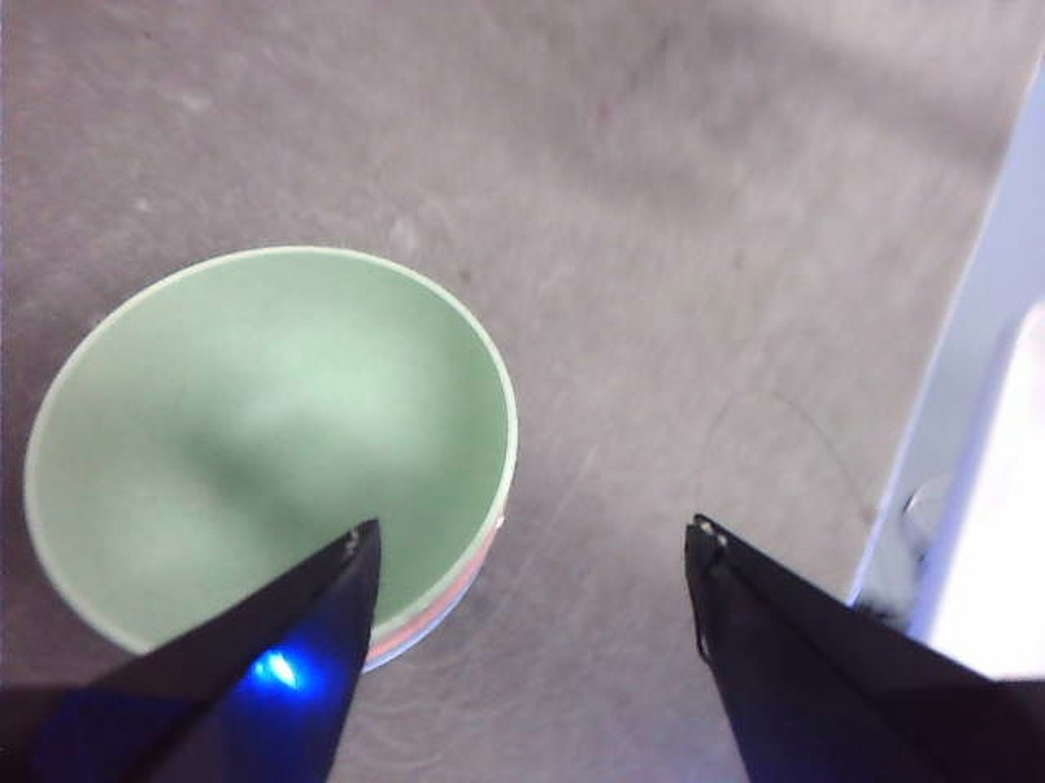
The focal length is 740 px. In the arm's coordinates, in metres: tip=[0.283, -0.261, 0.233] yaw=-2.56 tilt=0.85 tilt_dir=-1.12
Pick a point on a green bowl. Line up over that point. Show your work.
Green bowl: pixel (262, 442)
Going straight down, the gripper lands at: (463, 684)
Gap right in the image ≈ -0.088 m
Gap up in the image ≈ 0.083 m
Image right, in the arm's axes = (cos(yaw), sin(yaw)) = (cos(-2.56), sin(-2.56)) = (-0.836, -0.549)
Image up, in the arm's axes = (-sin(yaw), cos(yaw)) = (0.549, -0.836)
Move = gap right × image right + gap up × image up = -0.088 × (-0.836, -0.549) + 0.083 × (0.549, -0.836) = (0.119, -0.021) m
New position = tip + move = (0.283, -0.261) + (0.119, -0.021) = (0.402, -0.282) m
Length of the move = √(0.119² + (-0.021)²) = 0.121 m
Lined up before moving (within 0.02 m)? 0.121 ≥ 0.02, so no
